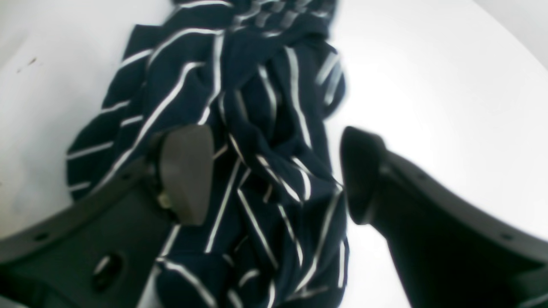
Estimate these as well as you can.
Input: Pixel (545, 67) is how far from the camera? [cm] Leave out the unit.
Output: 38.9
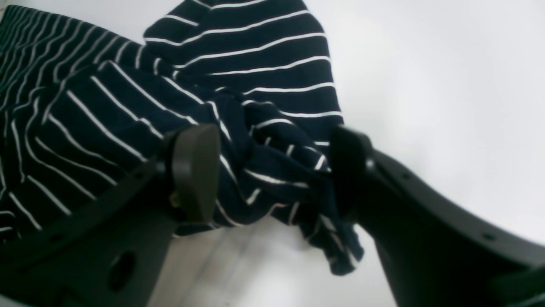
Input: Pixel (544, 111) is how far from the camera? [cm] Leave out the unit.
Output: 20.3
